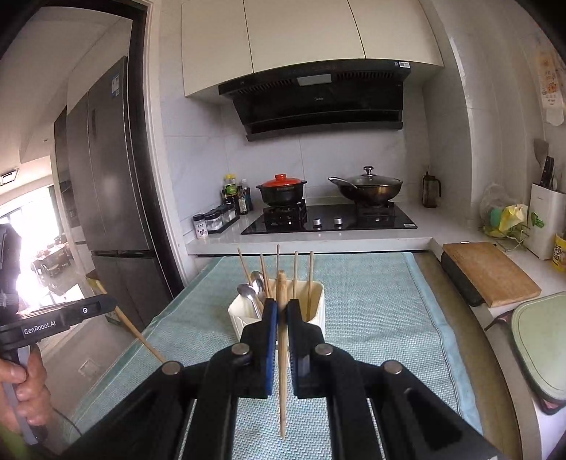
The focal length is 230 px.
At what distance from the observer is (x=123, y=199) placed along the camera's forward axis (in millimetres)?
915

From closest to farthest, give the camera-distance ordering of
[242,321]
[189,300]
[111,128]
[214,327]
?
[242,321] < [214,327] < [189,300] < [111,128]

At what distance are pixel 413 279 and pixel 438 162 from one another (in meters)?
0.80

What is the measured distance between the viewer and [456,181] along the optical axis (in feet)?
2.61

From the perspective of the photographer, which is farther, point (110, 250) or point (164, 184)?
point (110, 250)

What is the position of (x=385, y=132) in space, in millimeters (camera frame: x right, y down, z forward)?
(595, -578, 1123)

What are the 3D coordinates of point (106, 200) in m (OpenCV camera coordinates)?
(-0.986, -0.188, 0.962)

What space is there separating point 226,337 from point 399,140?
1.30m

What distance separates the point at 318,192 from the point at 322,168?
15.1cm

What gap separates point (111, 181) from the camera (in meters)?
0.91

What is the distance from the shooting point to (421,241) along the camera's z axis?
0.71 metres

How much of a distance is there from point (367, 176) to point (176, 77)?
3.503 feet

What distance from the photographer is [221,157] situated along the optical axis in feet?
4.37

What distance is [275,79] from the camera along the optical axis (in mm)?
837

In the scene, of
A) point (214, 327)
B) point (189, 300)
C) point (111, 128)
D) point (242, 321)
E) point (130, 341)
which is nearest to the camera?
point (242, 321)

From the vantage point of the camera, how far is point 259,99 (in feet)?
3.38

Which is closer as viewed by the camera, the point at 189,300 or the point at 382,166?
the point at 189,300

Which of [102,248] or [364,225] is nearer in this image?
[364,225]

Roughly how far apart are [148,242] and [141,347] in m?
0.64

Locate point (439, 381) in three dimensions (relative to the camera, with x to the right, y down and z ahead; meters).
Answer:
(0.288, 0.267, 0.261)

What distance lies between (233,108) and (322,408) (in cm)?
152.2

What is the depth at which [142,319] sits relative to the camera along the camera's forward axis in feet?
4.04

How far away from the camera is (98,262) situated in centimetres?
120.0
